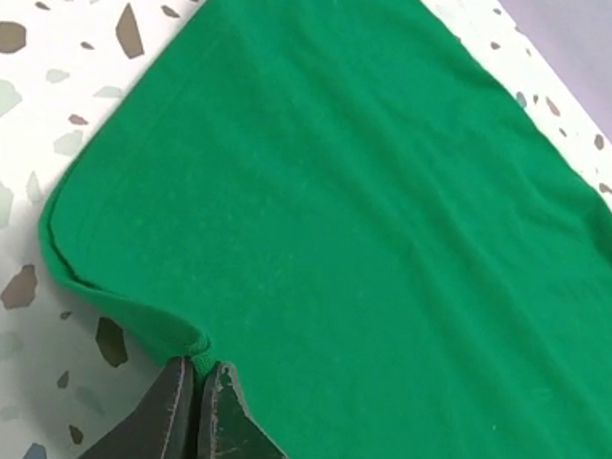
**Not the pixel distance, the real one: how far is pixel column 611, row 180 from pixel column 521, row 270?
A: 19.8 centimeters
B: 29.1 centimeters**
A

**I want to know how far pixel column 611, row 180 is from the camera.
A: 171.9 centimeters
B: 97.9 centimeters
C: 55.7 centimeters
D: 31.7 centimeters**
C

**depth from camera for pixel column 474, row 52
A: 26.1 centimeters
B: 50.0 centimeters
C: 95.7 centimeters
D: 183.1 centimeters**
B

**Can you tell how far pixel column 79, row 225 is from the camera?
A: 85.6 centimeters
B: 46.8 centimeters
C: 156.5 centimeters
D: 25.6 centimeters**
D

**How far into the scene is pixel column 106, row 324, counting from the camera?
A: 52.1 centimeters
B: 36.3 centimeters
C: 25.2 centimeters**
C

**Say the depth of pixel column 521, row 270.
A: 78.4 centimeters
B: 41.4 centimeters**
B

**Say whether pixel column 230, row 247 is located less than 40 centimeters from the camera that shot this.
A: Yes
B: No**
A

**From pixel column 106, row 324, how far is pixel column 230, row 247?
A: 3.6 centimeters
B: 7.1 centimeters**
B

